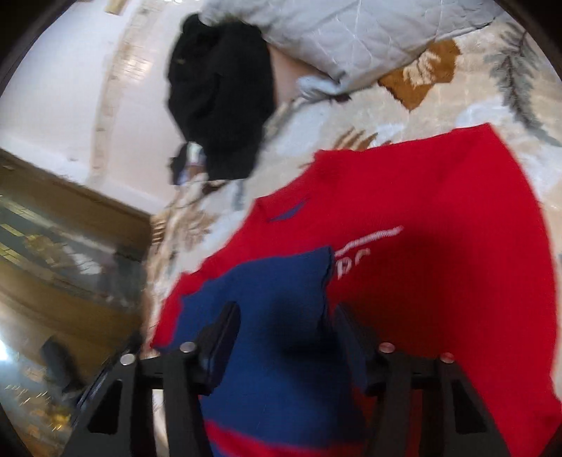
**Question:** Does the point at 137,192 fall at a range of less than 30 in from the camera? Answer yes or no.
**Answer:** no

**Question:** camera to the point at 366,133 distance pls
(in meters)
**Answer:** Around 0.184 m.

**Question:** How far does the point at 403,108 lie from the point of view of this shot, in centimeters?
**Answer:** 15.1 cm, roughly.

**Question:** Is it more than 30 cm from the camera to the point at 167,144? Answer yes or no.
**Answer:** yes

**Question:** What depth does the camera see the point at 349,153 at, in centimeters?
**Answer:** I'd say 16.7 cm.

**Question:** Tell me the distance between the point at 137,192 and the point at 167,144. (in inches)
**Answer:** I get 18.6 in.

